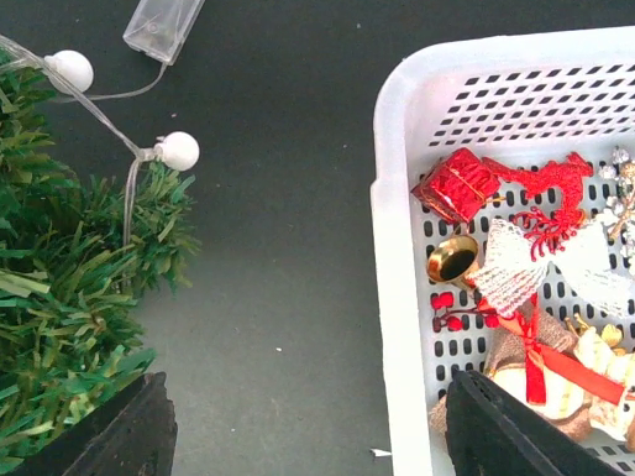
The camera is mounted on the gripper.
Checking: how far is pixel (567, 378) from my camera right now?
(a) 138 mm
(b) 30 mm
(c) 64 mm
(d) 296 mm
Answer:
d
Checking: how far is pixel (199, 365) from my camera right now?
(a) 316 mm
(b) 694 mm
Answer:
a
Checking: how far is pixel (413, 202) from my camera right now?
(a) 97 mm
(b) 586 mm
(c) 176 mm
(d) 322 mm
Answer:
d
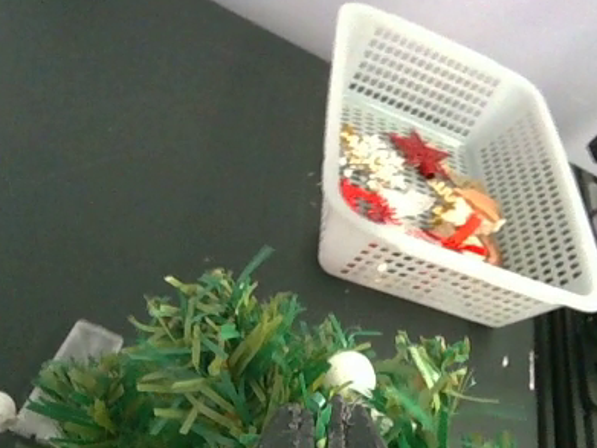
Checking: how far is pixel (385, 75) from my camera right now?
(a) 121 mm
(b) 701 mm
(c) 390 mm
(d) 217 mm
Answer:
b
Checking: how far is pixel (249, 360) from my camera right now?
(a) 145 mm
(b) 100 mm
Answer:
a
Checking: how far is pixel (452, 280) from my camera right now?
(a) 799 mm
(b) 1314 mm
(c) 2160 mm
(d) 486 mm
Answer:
d
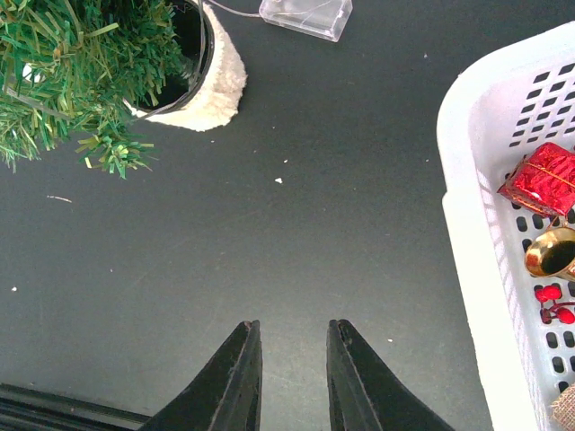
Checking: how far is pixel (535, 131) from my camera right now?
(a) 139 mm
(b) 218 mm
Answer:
b
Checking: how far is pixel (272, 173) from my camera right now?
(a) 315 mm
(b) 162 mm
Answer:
a
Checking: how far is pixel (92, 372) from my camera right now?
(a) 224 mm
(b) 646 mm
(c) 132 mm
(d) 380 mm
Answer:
d
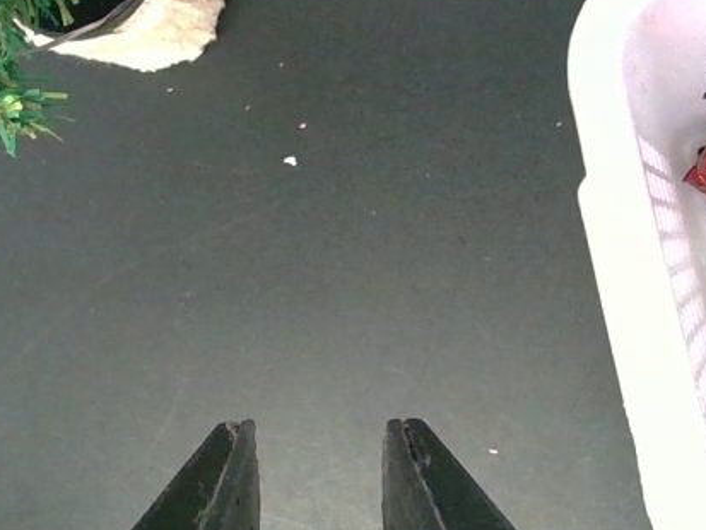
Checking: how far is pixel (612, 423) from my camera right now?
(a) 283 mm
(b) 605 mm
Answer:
a
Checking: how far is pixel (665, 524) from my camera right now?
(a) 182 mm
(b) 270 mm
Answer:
a
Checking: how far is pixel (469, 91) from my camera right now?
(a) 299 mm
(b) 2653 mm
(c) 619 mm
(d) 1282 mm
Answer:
a
